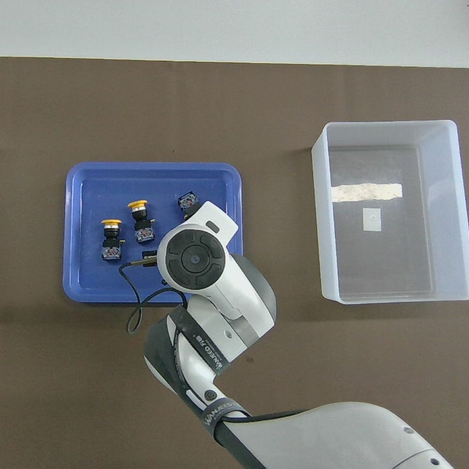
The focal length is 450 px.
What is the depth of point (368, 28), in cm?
94.7
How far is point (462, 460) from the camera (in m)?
0.83
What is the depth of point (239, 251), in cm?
85.0
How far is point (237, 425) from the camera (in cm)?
46.0
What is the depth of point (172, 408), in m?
0.84
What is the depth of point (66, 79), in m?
0.93
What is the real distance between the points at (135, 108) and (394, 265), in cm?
60.6
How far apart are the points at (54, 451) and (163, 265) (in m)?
0.51
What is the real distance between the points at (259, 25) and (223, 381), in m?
0.73
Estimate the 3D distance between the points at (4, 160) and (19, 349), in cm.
37.3
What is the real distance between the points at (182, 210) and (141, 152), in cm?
14.5
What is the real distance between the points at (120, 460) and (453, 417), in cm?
63.1
